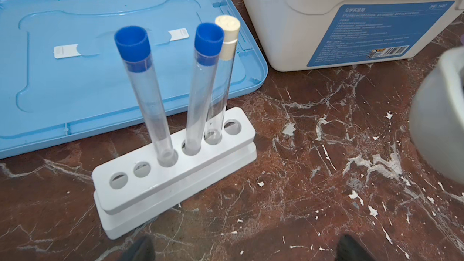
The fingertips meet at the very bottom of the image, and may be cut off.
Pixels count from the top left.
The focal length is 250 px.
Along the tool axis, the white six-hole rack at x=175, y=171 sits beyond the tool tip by 106 mm.
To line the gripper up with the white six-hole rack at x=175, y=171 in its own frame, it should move 57 mm left and 52 mm down.
